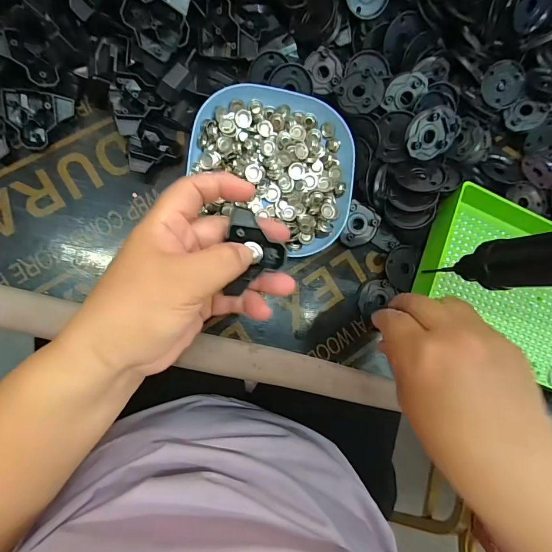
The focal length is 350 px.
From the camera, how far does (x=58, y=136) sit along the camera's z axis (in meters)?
0.28

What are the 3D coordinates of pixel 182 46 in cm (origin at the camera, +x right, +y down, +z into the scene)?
(-7.8, -19.0, 28.5)

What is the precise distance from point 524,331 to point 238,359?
0.28m

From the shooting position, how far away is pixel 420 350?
21.8cm

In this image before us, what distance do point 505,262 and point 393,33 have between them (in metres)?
0.23

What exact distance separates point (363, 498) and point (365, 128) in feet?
1.18

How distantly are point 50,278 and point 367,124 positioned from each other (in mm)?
303

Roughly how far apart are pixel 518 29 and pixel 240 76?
10.38 inches

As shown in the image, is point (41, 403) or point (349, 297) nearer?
point (41, 403)

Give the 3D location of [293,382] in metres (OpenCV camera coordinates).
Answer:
(0.014, 0.092, 0.303)

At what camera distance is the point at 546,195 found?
1.225 ft

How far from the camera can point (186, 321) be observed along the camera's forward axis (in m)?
0.20

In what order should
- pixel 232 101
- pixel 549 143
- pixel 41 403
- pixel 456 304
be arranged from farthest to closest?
1. pixel 549 143
2. pixel 232 101
3. pixel 456 304
4. pixel 41 403

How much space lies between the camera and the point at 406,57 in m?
0.33

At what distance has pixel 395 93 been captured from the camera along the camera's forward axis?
31.5 centimetres

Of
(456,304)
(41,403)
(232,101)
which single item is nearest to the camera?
(41,403)

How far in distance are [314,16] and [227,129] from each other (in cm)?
13.8

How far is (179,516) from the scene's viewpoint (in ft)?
0.74

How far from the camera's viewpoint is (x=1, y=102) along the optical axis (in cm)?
25.9

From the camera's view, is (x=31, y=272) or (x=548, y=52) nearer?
(x=31, y=272)

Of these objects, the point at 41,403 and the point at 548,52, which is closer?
the point at 41,403

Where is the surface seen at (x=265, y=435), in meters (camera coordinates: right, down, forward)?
(-0.011, 0.156, 0.339)

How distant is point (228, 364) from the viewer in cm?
29.6
